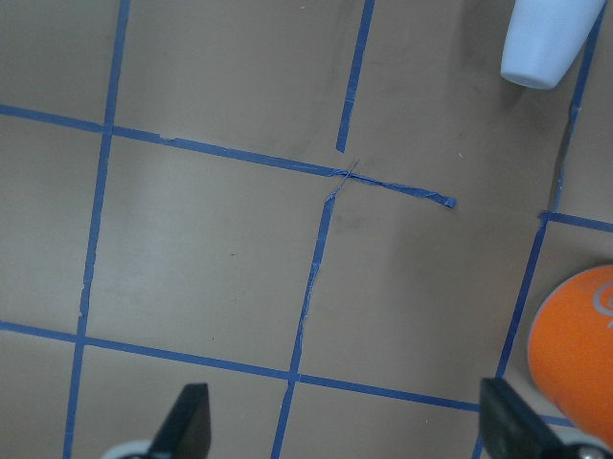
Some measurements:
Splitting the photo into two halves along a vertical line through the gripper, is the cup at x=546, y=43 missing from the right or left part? left
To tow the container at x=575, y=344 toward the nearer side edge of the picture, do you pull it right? yes
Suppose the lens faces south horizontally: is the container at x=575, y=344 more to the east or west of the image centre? west
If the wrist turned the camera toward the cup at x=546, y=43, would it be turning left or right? right
